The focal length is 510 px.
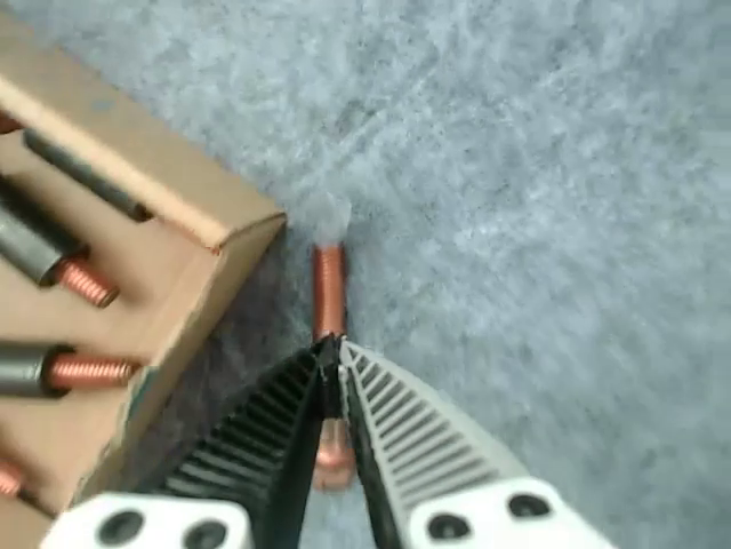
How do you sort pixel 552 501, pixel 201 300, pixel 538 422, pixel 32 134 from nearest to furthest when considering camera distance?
pixel 552 501 → pixel 201 300 → pixel 32 134 → pixel 538 422

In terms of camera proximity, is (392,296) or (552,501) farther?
(392,296)

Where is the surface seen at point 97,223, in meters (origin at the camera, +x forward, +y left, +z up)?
(0.155, 0.080, 0.016)

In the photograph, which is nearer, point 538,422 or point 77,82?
point 77,82

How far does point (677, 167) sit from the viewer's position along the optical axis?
136 mm

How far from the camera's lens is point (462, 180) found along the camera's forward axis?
0.14 metres

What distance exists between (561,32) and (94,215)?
13.9cm

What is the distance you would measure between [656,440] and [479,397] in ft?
0.18

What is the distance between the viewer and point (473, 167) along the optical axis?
0.14 m

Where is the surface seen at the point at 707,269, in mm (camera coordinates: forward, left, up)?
(142, -94, 2)

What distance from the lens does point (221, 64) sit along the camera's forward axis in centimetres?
14.1

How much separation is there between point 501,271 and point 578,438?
0.189ft

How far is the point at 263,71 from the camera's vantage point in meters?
0.14

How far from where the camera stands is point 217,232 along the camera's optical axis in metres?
0.10

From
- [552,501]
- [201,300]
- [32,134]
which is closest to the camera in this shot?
[552,501]

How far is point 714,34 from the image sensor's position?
12.7cm

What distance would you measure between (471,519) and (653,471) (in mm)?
114

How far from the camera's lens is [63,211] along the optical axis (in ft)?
0.51

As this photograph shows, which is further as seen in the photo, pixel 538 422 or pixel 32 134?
pixel 538 422

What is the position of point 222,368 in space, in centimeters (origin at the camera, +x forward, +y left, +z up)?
(16.3, 4.5, -2.9)

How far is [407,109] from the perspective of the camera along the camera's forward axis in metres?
0.14

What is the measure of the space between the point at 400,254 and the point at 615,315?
63mm

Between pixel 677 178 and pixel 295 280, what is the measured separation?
10.9 cm
